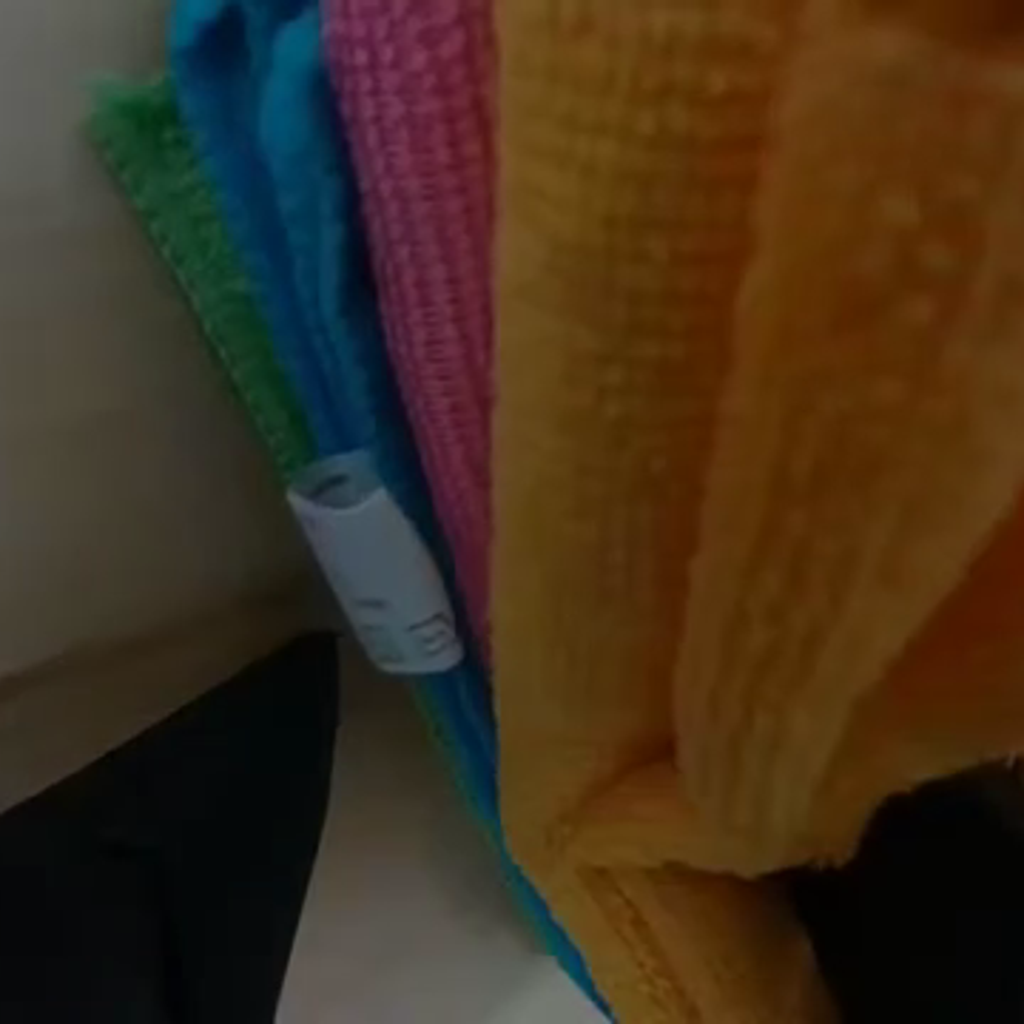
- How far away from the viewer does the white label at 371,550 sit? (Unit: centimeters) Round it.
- Roughly 9cm from the viewpoint.
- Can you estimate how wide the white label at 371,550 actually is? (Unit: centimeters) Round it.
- Around 1cm, I'd say.
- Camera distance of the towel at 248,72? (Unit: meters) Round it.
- 0.08m or so.
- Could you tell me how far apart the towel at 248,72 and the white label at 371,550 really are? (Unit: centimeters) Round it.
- My estimate is 4cm.
